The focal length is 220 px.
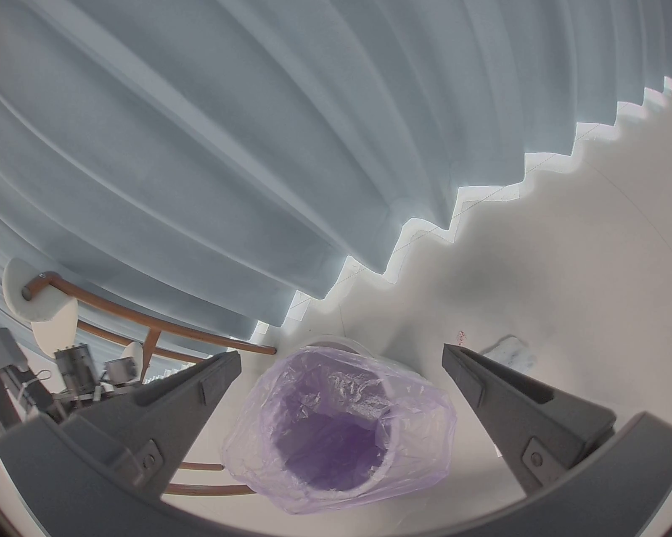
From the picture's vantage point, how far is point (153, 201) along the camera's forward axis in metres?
0.313

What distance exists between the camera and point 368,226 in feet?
1.604

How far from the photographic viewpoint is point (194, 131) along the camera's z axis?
0.281m

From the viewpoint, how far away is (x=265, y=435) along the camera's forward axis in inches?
11.01

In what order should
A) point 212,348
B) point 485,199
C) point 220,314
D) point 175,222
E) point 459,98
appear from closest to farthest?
1. point 459,98
2. point 175,222
3. point 485,199
4. point 220,314
5. point 212,348

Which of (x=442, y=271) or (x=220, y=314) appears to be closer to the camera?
(x=442, y=271)

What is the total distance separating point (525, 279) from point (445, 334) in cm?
20.6

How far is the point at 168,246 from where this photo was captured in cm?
44.3

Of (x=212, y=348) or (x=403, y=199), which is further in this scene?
(x=212, y=348)

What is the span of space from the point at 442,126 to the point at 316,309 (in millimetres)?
593

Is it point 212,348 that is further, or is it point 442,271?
point 212,348

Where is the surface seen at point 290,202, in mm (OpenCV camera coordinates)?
(-82, -116, 372)

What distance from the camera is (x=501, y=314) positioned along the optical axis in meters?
0.369

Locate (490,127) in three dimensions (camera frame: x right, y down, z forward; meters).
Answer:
(0.295, -0.265, 0.306)

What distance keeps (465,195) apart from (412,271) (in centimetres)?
26.4

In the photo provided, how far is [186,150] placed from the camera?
1.000 ft

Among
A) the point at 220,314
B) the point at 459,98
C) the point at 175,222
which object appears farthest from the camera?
the point at 220,314

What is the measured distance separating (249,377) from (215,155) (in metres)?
0.637

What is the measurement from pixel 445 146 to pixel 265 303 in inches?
25.68

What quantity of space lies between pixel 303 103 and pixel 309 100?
14 millimetres

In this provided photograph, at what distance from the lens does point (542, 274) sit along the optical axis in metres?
0.333

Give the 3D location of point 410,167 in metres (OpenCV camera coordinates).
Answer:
(0.142, -0.191, 0.376)

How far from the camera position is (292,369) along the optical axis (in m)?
0.311
